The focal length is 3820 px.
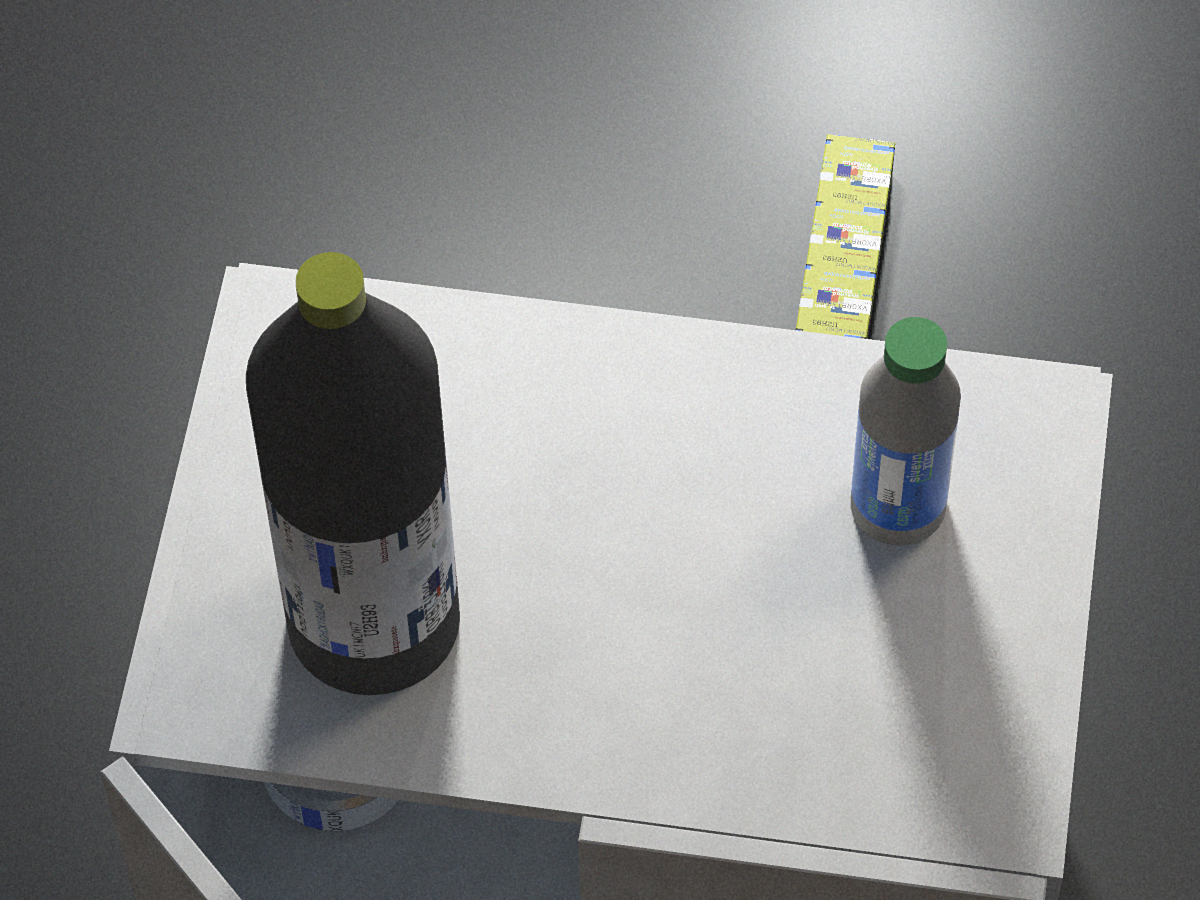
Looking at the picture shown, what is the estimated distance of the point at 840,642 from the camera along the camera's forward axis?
192.9 cm

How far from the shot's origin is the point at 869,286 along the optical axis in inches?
100.74

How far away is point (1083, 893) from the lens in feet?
7.78

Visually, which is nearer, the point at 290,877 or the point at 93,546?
the point at 290,877

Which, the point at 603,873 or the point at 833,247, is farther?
the point at 833,247

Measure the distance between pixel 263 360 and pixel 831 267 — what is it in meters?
0.90

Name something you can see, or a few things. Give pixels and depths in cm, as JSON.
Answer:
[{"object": "box", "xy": [846, 237], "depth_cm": 257.9}]

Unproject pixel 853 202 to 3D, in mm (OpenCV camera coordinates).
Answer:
(172, -168, 2594)

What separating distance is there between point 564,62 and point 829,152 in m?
0.21

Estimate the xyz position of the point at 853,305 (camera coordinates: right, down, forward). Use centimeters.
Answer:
(16.9, -9.7, 255.1)

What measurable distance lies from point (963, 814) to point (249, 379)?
424 millimetres

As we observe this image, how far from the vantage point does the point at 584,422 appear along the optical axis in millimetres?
1998

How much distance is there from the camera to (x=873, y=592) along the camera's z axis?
1944mm

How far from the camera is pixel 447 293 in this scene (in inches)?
80.32

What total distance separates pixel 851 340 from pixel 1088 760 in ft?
1.65

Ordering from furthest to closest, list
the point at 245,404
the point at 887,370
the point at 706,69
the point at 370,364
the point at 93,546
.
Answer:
the point at 706,69, the point at 93,546, the point at 245,404, the point at 887,370, the point at 370,364

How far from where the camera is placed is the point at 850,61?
2.70m

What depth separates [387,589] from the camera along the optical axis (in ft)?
6.00
